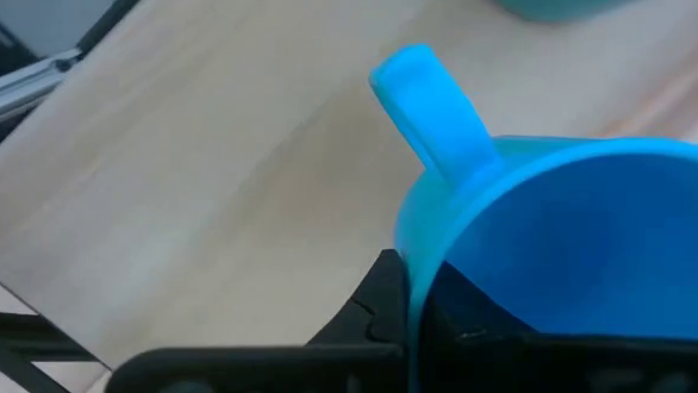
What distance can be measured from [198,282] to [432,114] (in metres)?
0.17

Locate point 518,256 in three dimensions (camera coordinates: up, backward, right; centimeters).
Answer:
(-2.1, -13.3, 6.0)

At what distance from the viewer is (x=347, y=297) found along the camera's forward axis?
0.21 meters

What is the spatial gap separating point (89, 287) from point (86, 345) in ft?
0.11

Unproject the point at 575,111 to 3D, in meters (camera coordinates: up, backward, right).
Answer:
(0.044, -0.196, 0.118)

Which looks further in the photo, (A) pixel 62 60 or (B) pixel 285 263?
(A) pixel 62 60

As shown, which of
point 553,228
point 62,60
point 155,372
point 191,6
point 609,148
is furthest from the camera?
point 62,60

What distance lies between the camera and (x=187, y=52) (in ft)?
0.60

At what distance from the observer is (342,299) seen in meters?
0.21

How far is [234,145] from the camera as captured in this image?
193mm

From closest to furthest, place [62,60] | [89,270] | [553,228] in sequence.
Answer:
[553,228], [89,270], [62,60]

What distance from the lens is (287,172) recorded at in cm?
19.6

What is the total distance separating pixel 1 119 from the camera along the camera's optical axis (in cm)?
28.8

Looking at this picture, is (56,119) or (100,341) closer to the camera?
(56,119)

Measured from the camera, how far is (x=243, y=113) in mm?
190

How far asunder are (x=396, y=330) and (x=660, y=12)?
0.23 meters

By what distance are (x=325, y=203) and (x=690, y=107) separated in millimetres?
200

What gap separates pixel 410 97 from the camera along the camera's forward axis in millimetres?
83

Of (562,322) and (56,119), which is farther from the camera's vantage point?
(56,119)

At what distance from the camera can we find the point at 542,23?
187mm

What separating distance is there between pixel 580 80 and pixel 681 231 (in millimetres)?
115

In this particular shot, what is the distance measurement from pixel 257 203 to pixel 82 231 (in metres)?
0.09

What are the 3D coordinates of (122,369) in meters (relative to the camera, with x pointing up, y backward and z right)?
(-0.016, -0.037, -0.021)
